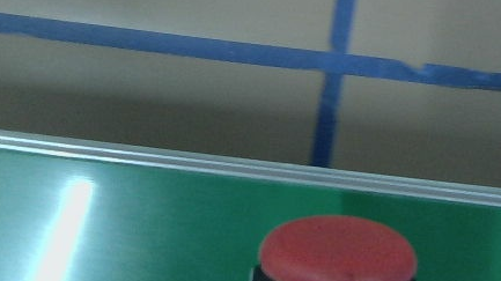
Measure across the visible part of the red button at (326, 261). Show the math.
True size ≈ 4.0 cm
Edge pixels: (259, 261), (415, 261)
Size in the image = 415 - 259 = 156 px
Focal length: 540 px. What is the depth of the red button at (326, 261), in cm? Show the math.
Distance from the camera = focal length · true size / size in the image = 540 · 4.0 / 156 = 13.8 cm
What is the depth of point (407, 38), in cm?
25.9
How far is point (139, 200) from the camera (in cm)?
20.1
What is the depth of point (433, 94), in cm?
26.2
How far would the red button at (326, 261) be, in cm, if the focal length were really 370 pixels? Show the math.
Distance from the camera = focal length · true size / size in the image = 370 · 4.0 / 156 = 9.5 cm
